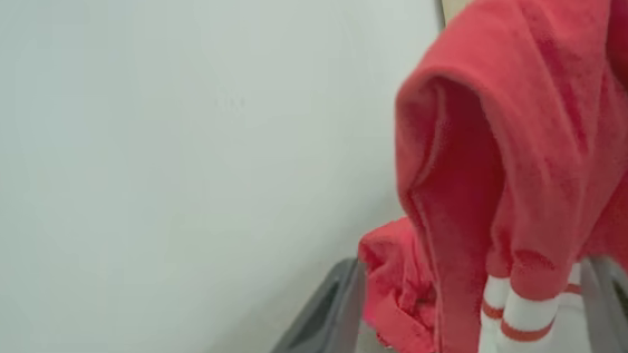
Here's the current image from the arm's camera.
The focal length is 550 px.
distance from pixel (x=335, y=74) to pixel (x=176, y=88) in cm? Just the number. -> 37.4
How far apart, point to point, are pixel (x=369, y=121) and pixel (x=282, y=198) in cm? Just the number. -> 33.8
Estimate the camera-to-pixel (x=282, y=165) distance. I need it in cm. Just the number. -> 88.7
